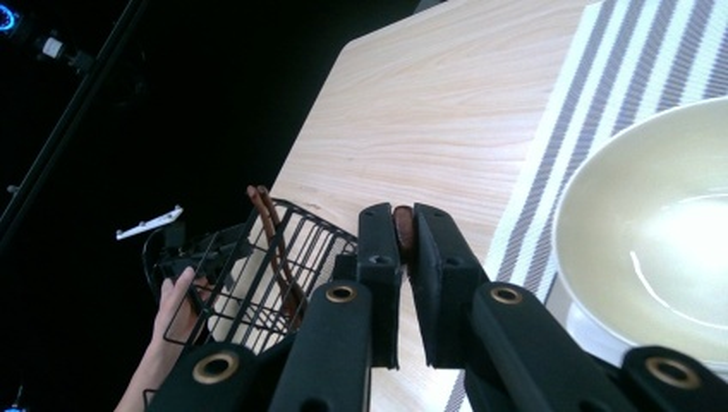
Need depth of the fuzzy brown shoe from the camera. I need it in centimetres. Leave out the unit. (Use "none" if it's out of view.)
none
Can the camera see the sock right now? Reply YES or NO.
NO
